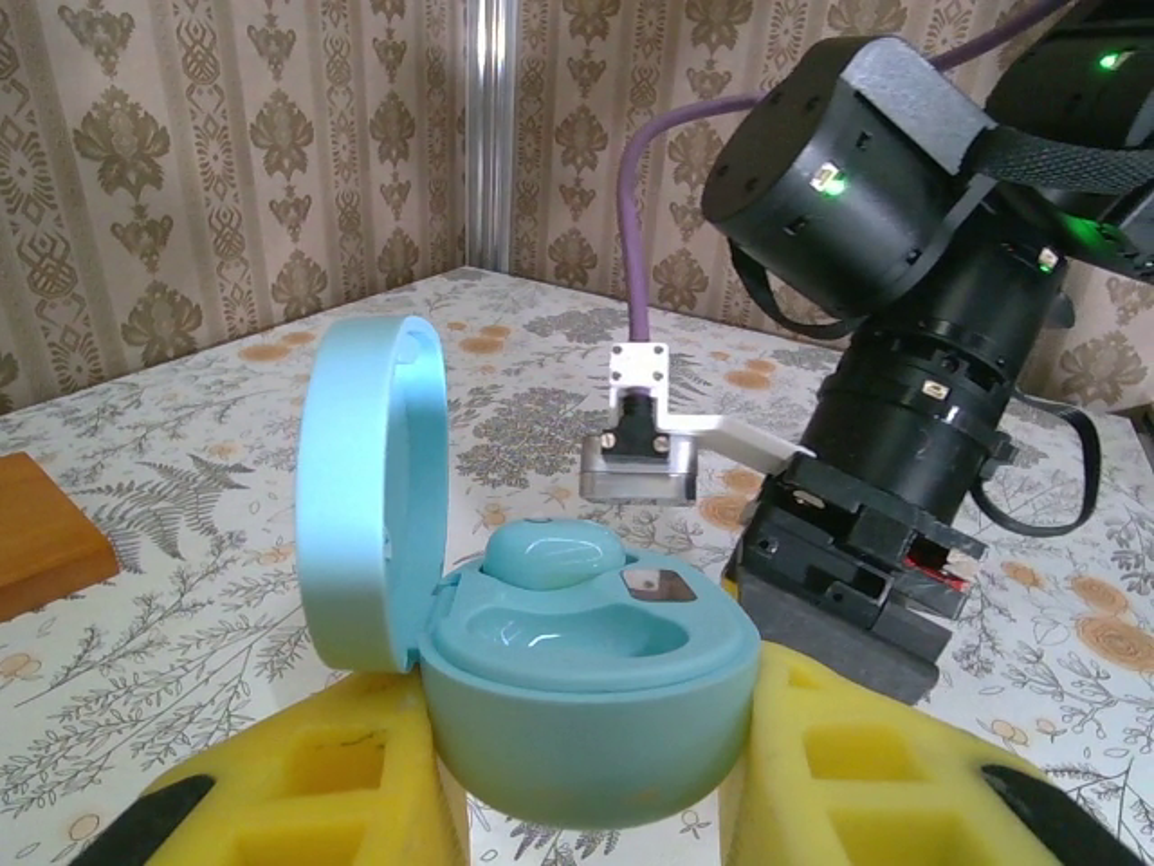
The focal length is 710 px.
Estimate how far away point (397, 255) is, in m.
0.782
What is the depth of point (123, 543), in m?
0.355
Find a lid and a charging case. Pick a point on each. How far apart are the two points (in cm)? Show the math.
Lid: pixel (372, 486), depth: about 6.7 cm
Charging case: pixel (577, 704), depth: about 6.6 cm
Difference in the image plane: about 2.8 cm
Depth difference = 6.7 - 6.6 = 0.1 cm
Distance = sqrt(difference in the image plane^2 + depth difference^2) = sqrt(2.8^2 + 0.1^2) = 2.8 cm
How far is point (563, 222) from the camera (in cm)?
85.6
